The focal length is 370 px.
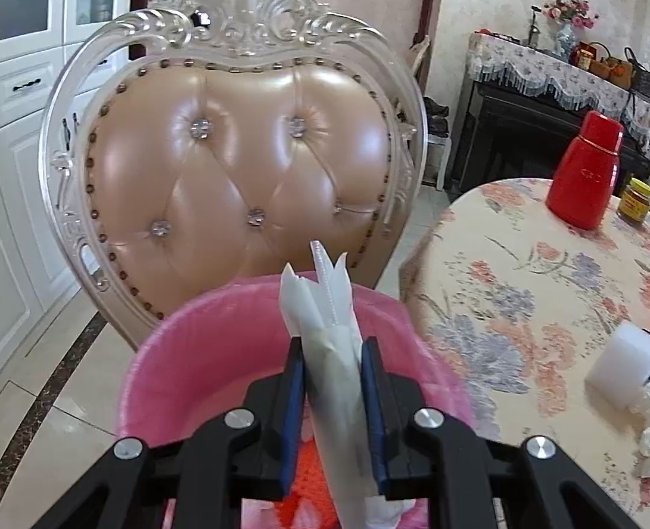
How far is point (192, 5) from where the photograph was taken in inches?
14.04

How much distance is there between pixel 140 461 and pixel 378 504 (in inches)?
3.04

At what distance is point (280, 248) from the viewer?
498 mm

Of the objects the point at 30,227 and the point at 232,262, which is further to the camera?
the point at 30,227

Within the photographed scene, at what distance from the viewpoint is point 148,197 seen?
1.304 feet

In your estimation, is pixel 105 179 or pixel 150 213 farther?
pixel 150 213

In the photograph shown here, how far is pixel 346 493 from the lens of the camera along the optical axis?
102 mm

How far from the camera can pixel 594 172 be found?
22.14 inches

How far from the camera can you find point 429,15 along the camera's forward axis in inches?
112.69

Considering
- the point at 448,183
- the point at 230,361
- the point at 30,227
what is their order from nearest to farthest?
the point at 230,361 < the point at 30,227 < the point at 448,183

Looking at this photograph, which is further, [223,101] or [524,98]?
[524,98]

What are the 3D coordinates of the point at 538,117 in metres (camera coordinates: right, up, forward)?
(1.378, 0.949, 1.958)

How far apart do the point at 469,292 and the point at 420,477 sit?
1.256ft

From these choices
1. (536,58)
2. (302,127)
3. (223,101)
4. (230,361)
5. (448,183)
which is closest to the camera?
(230,361)

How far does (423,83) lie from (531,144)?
3.073 feet

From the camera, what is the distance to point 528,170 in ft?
7.253

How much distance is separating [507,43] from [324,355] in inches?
100.67

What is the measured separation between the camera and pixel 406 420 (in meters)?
0.080

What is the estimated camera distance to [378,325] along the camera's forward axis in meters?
0.301

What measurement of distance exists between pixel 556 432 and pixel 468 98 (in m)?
2.453

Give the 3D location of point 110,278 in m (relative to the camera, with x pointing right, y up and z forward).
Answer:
(-0.279, -0.019, 0.420)

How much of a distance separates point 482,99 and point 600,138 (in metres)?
1.672

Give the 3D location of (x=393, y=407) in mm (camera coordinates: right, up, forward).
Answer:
(17, -35, 84)
